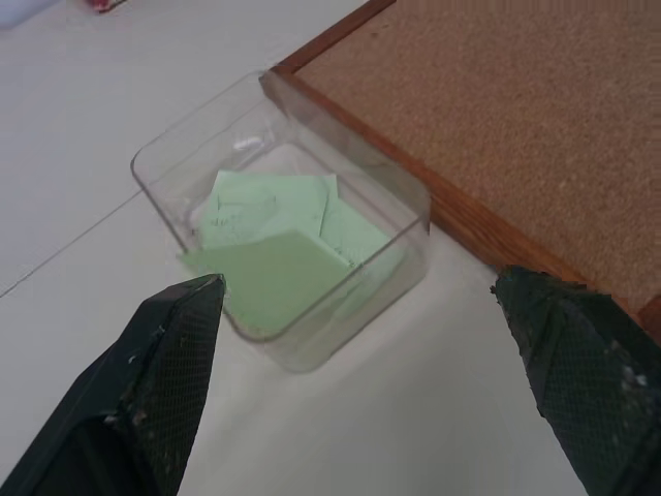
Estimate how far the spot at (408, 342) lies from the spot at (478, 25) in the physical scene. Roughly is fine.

228 millimetres

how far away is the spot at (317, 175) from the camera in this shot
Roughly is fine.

267 millimetres

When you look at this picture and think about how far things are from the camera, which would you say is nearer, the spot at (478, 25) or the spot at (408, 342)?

The spot at (408, 342)

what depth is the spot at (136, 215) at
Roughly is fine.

287 millimetres

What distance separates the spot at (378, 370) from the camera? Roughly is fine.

195 millimetres

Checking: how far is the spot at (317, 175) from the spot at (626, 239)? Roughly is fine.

172 millimetres

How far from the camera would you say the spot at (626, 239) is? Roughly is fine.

187 millimetres

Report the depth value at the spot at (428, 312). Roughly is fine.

202 millimetres

